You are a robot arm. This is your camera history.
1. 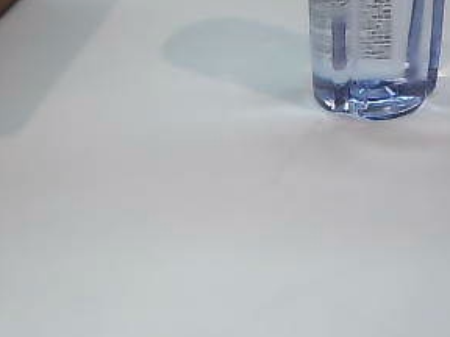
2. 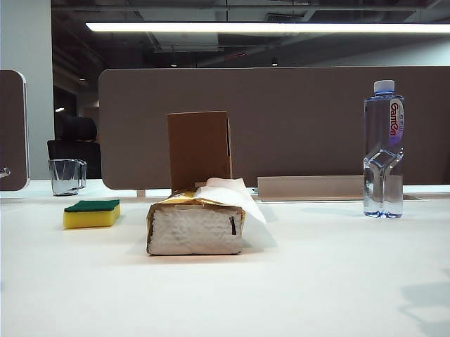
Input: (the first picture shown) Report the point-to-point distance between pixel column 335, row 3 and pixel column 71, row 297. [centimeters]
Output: 17.5 cm
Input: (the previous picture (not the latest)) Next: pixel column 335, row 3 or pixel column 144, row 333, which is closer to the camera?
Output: Pixel column 144, row 333
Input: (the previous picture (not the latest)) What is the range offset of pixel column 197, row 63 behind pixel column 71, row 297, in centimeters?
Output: 14.5 cm
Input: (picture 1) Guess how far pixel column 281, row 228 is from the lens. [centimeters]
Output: 29.8 cm
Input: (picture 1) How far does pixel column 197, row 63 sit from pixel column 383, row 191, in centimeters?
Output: 16.0 cm
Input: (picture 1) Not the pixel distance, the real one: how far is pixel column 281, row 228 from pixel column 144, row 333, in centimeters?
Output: 7.5 cm
